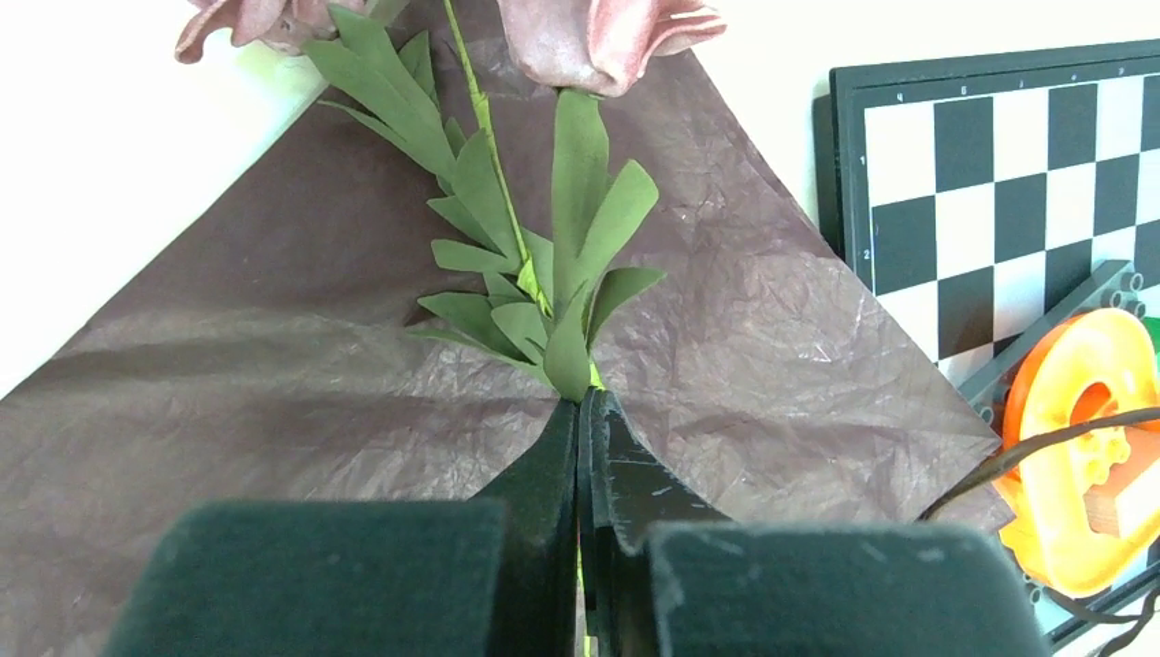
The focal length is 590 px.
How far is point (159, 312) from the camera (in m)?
0.15
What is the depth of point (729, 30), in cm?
21.0
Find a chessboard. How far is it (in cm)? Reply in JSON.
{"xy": [996, 163], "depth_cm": 24.7}
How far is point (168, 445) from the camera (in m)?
0.16
